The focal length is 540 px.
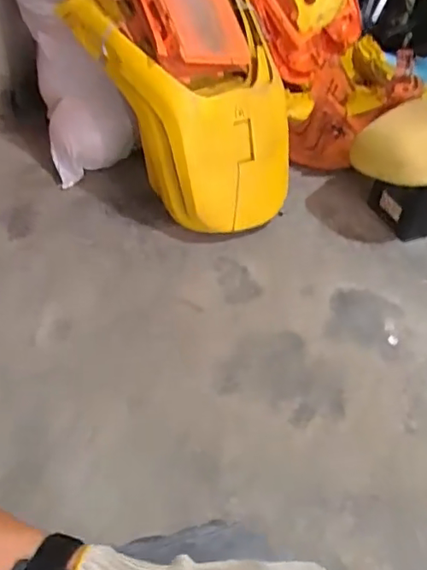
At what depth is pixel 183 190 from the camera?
1448mm

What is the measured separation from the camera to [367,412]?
42.29 inches

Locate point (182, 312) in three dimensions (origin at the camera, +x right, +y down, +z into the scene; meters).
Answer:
(-0.069, 0.058, 1.197)

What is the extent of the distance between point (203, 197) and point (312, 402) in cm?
61.5

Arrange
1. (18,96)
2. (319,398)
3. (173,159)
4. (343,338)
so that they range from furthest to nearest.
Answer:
(18,96)
(173,159)
(343,338)
(319,398)

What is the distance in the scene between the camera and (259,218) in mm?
1451

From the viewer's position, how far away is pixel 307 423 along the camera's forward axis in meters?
1.056

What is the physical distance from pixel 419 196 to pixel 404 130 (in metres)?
0.190

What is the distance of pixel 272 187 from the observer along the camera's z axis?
1.396m

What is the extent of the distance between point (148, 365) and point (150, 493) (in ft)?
0.851

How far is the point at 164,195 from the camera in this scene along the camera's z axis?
146.3 cm

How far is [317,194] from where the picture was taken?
1587 mm

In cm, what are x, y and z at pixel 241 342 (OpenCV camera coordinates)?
(5.9, 12.0, 116.5)

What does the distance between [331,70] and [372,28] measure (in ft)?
1.857

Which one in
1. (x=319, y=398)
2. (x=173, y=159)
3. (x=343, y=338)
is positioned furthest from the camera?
(x=173, y=159)

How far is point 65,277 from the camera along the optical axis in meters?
1.254

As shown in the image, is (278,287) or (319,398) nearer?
(319,398)

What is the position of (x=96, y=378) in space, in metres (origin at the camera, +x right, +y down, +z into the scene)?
(-0.234, 0.185, 1.102)

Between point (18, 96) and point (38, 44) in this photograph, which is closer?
point (38, 44)

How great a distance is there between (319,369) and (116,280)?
1.612 feet

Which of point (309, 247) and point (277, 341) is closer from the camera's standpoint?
point (277, 341)

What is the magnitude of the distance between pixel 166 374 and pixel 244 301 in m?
0.260

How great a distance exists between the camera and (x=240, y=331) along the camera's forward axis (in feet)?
3.891
